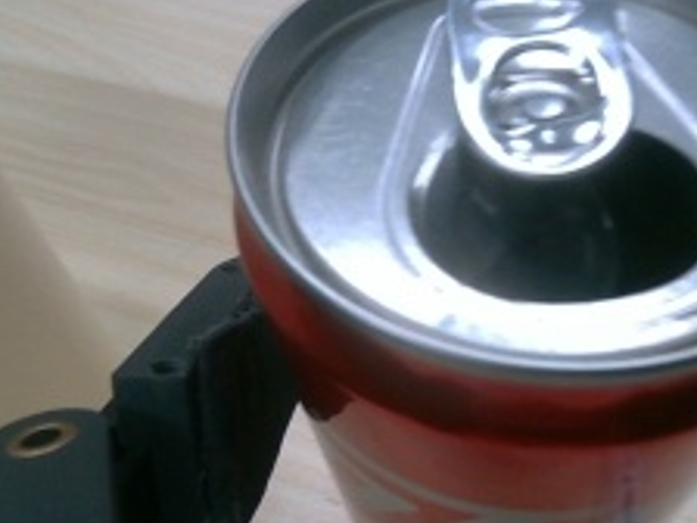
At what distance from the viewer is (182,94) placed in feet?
0.978

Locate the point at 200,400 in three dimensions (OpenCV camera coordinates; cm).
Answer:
(-1.5, 1.4, 7.3)

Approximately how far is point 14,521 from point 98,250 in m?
0.203

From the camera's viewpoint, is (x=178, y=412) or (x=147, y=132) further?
(x=147, y=132)

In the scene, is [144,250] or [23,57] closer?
[144,250]

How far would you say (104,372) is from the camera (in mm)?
197

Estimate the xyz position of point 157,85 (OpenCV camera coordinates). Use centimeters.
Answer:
(-8.1, -7.6, 30.4)

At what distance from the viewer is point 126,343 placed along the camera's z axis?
224 mm

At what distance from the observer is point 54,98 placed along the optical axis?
0.306 metres

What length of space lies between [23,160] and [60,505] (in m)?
0.254

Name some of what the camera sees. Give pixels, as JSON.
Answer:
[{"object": "red aluminium can", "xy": [539, 319]}]

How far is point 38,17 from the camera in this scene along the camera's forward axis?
346 millimetres

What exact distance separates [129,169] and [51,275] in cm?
11.1

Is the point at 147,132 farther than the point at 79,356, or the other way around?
the point at 147,132

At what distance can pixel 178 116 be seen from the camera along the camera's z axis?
0.290m

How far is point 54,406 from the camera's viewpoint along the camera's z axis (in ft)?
0.582

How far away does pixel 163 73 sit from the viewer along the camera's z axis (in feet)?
1.013

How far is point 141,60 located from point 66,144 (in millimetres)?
56
